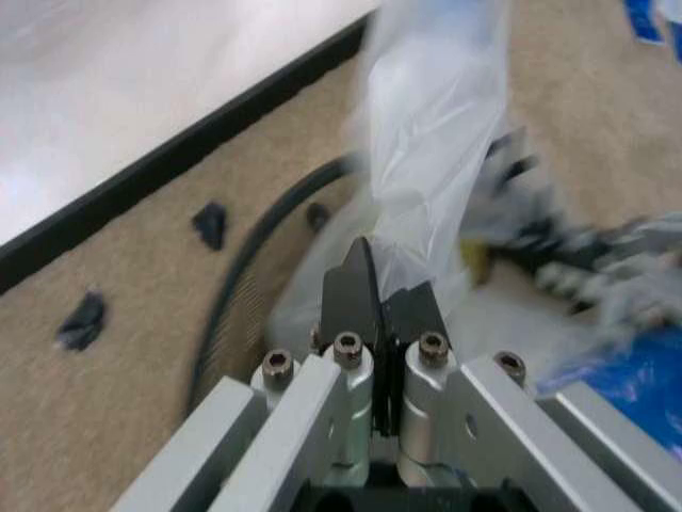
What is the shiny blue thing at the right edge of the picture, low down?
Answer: Crinkled blue plastic, perhaps a bag or wrapper
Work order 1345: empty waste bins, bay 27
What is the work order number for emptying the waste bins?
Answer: 1345
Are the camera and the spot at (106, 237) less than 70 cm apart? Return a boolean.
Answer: True
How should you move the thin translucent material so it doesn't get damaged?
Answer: Pinch it firmly, lift slowly, and avoid snagging it
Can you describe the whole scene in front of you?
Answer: My gripper is over a tan, carpet-like surface, with a translucent plastic bag at its black fingertips and a dark-rimmed mesh container behind it. Two small dark scraps lie to the left, near a black strip bordering a pale surface. On the right are a blurry grey and black mechanical-looking object and some shiny blue plastic.
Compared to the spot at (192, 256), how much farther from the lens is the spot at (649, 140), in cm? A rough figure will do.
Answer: 13 cm.
